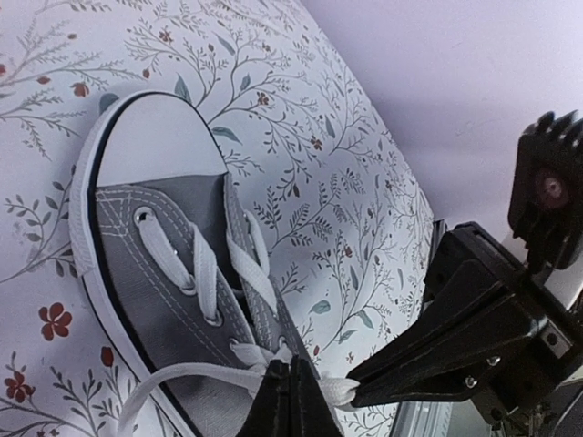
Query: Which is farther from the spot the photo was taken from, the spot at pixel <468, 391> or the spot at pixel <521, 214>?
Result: Of the two, the spot at pixel <468, 391> and the spot at pixel <521, 214>, the farther is the spot at pixel <468, 391>.
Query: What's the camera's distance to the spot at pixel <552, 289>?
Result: From the lens, the spot at pixel <552, 289> is about 4.3 inches away.
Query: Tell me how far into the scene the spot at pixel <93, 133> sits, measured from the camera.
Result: As far as I can tell, the spot at pixel <93, 133> is 4.7 inches from the camera.
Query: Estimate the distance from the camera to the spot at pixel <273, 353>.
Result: The spot at pixel <273, 353> appears at a camera distance of 4.5 inches.
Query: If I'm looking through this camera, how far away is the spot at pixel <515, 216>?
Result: Relative to the camera, the spot at pixel <515, 216> sits at a depth of 4.0 inches.
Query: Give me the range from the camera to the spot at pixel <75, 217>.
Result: The depth of the spot at pixel <75, 217> is 4.3 inches.
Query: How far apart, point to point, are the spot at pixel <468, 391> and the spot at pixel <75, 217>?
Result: From the spot at pixel <468, 391> to the spot at pixel <75, 217> it is 7.7 inches.
